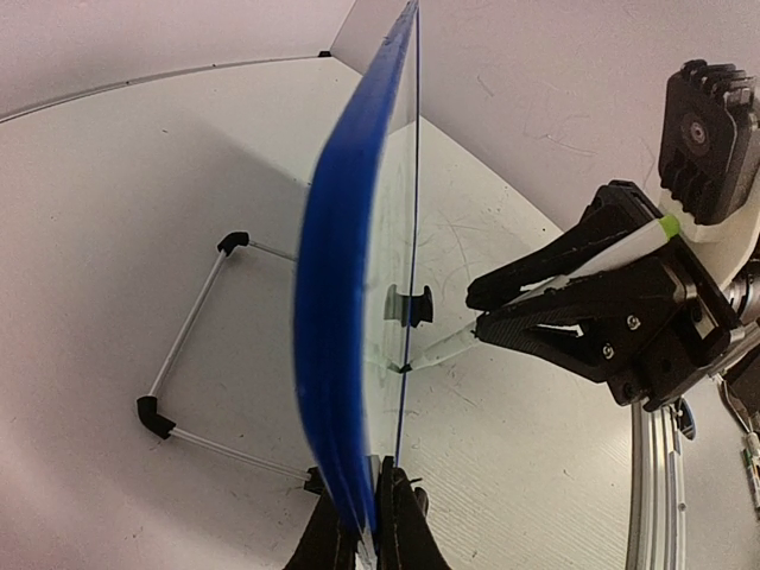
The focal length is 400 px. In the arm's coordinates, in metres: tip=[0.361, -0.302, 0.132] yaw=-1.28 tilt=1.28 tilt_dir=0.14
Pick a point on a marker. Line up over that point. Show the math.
Marker: at (653, 234)
Spot straight below the gripper: (259, 539)
Error right in the picture ≈ 0.091 m
Error up in the picture ≈ 0.076 m
Picture right, in the arm's axes = (cos(yaw), sin(yaw)) = (cos(-1.28), sin(-1.28)) = (0.287, -0.958)
Picture up, in the arm's axes = (-sin(yaw), cos(yaw)) = (0.958, 0.287)
Move = error right × picture right + error up × picture up = 0.091 × (0.287, -0.958) + 0.076 × (0.958, 0.287) = (0.099, -0.065) m
Goal = tip + move = (0.361, -0.302) + (0.099, -0.065) = (0.460, -0.367) m
Length of the move = √(0.099² + (-0.065)²) = 0.118 m
Lined up to begin with (within 0.02 m)? 0.118 ≥ 0.02, so no
